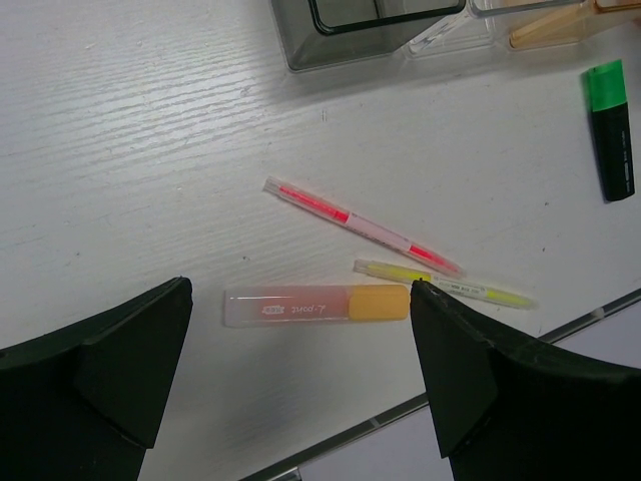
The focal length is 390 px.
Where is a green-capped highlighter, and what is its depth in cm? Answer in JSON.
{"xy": [604, 79], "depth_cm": 28.9}
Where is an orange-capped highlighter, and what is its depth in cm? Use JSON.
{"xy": [250, 306], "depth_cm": 23.7}
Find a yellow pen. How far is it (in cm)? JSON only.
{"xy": [377, 270], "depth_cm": 25.7}
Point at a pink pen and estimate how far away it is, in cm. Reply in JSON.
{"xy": [287, 192], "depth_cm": 23.5}
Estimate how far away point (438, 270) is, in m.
0.273
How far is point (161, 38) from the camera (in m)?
0.210
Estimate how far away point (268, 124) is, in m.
0.231
